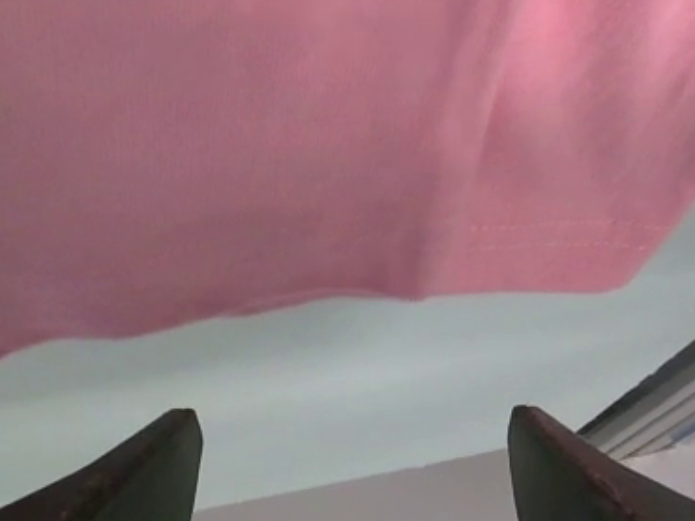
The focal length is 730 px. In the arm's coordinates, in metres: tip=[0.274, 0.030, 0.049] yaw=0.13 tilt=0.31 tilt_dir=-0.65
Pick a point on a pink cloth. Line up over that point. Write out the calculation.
Pink cloth: at (60, 107)
Spot straight below the gripper: (321, 302)
Gap right in the picture ≈ -0.033 m
Gap up in the picture ≈ 0.066 m
Picture right, in the arm's axes = (cos(yaw), sin(yaw)) = (cos(0.13), sin(0.13)) = (0.992, 0.130)
Picture up, in the arm's axes = (-sin(yaw), cos(yaw)) = (-0.130, 0.992)
Move = gap right × picture right + gap up × picture up = -0.033 × (0.992, 0.130) + 0.066 × (-0.130, 0.992) = (-0.041, 0.061) m
New position = tip + move = (0.274, 0.030) + (-0.041, 0.061) = (0.233, 0.091) m
Distance to move = √((-0.041)² + 0.061²) = 0.073 m
Lined up already (within 0.02 m)? 0.073 ≥ 0.02, so no
